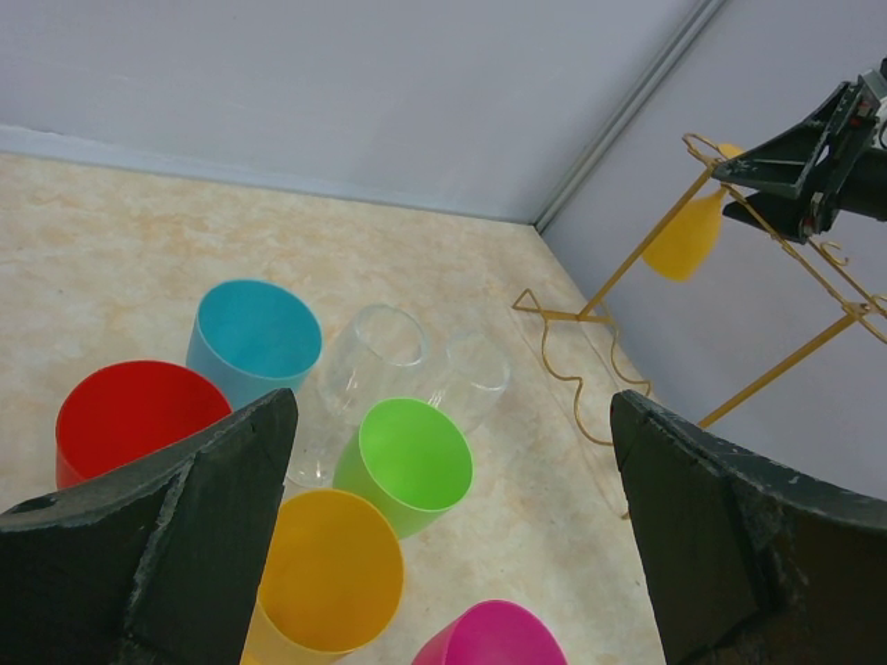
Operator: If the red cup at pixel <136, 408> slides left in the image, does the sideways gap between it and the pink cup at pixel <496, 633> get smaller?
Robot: no
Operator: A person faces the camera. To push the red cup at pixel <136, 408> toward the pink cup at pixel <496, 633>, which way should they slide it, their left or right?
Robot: left
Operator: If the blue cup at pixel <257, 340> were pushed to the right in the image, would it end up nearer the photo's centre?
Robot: yes
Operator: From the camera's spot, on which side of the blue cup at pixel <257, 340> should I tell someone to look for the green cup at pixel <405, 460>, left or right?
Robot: right
